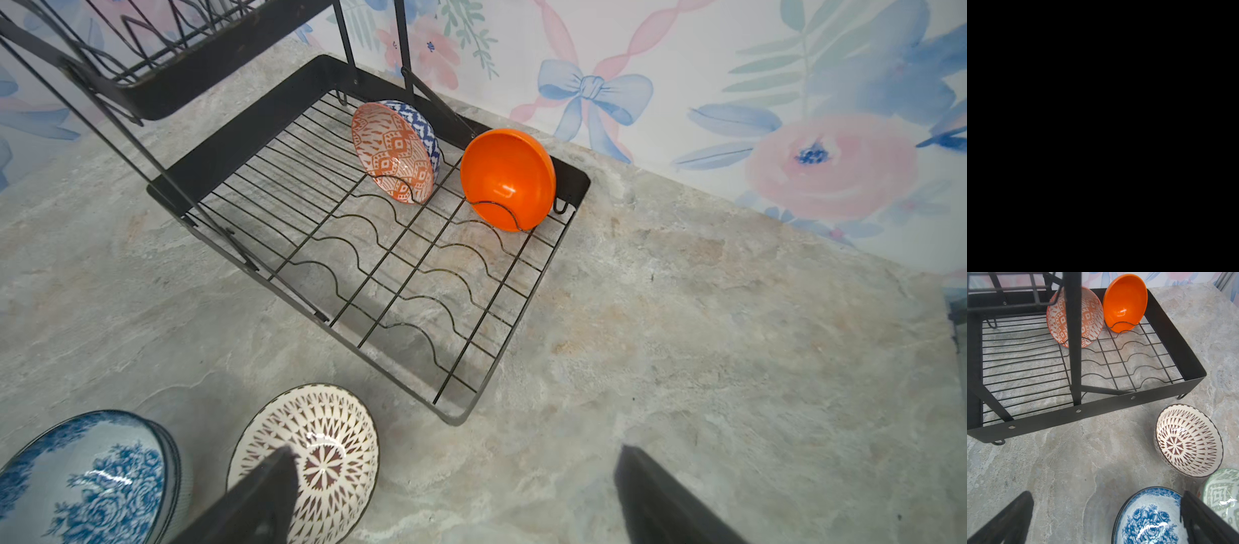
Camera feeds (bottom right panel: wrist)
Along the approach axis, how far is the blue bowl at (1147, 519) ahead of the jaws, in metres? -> 0.064
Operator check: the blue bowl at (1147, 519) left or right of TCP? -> right
